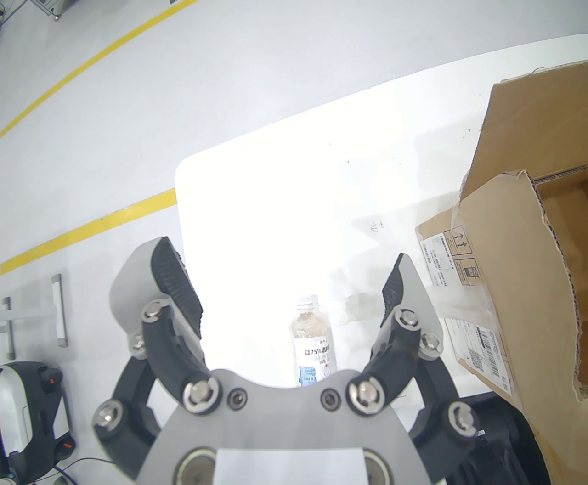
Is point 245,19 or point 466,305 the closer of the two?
point 466,305

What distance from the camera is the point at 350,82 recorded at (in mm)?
1067

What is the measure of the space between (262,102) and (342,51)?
48.9cm

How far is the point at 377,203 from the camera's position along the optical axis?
1.335 feet

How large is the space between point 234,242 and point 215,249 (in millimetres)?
48

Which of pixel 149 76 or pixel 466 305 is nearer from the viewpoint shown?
pixel 466 305

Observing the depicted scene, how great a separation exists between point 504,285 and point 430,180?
0.267 m

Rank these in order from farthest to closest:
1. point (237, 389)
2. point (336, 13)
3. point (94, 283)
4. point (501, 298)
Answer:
point (94, 283), point (336, 13), point (501, 298), point (237, 389)

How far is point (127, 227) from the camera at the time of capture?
128.8 cm

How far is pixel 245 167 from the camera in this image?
478 millimetres

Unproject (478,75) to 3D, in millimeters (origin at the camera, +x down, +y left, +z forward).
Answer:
(-327, -371, 383)

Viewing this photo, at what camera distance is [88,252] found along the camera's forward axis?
134.5 centimetres

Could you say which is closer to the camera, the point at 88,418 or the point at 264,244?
the point at 264,244

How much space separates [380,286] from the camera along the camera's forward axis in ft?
1.281

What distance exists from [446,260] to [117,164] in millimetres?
1764

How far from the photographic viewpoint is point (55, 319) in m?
1.352

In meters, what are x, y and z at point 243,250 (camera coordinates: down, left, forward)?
(0.014, 0.088, 0.459)

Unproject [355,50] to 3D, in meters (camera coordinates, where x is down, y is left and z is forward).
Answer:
(-1.000, -0.359, 1.078)

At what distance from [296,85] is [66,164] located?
66.80 inches

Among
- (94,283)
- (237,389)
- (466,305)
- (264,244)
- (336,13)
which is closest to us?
(237,389)

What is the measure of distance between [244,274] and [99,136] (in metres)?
1.740

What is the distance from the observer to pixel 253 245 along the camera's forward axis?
1.493 ft

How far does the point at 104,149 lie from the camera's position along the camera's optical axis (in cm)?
140.0
